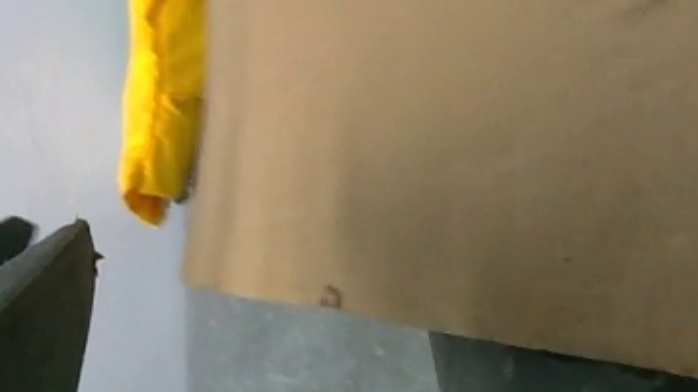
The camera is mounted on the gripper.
the cardboard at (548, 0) lateral offset from jaws (centimetres; positive means right) = 4.5
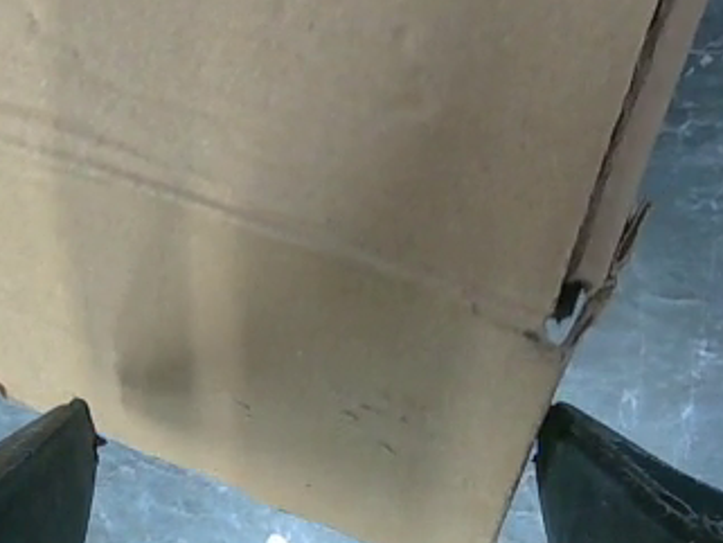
the cardboard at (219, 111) lateral offset from jaws (centimetres; use signs: + is right) = -1.2
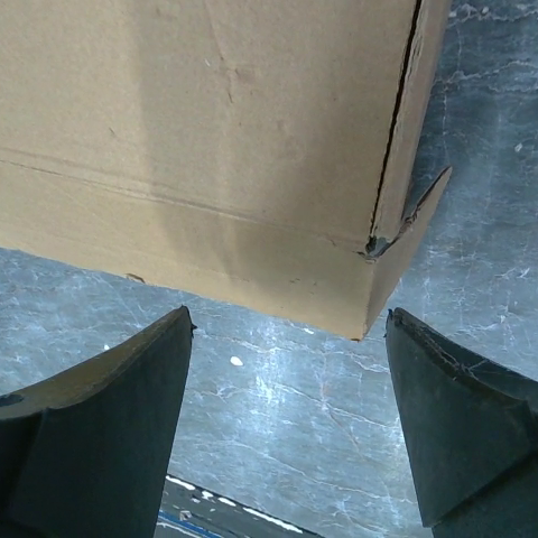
the cardboard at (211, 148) lateral offset from jaws (centimetres; use signs: + is right) = -2.1
